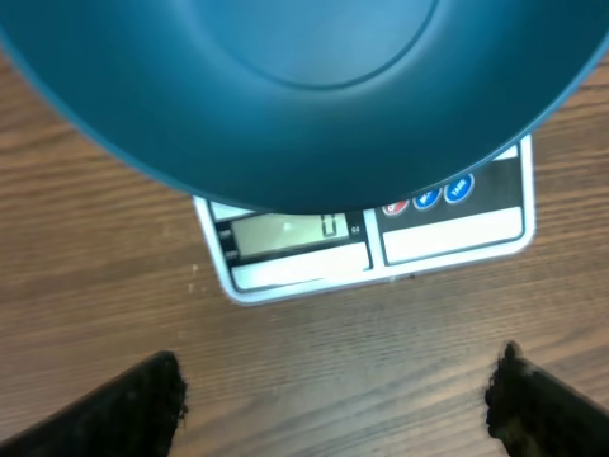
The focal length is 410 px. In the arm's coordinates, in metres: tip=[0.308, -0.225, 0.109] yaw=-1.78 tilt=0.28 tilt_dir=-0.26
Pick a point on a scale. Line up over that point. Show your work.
Scale: at (286, 255)
Where the gripper would land: (339, 262)
Gap right in the picture ≈ -0.025 m
Gap up in the picture ≈ 0.003 m
Picture right, in the arm's axes = (cos(yaw), sin(yaw)) = (cos(-1.78), sin(-1.78)) = (-0.208, -0.978)
Picture up, in the arm's axes = (-sin(yaw), cos(yaw)) = (0.978, -0.208)
Move = gap right * picture right + gap up * picture up = -0.025 * (-0.208, -0.978) + 0.003 * (0.978, -0.208) = (0.008, 0.024) m
Goal = tip + move = (0.308, -0.225) + (0.008, 0.024) = (0.316, -0.201) m
Distance to move = sqrt(0.008^2 + 0.024^2) = 0.025 m
Lined up already (within 0.02 m)? 0.025 >= 0.02, so no
